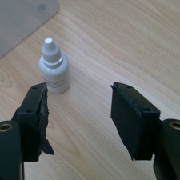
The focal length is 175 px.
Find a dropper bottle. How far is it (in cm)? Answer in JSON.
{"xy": [54, 68], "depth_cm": 16.6}
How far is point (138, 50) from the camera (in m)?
0.232
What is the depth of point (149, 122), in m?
0.071
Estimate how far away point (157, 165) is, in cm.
6.8
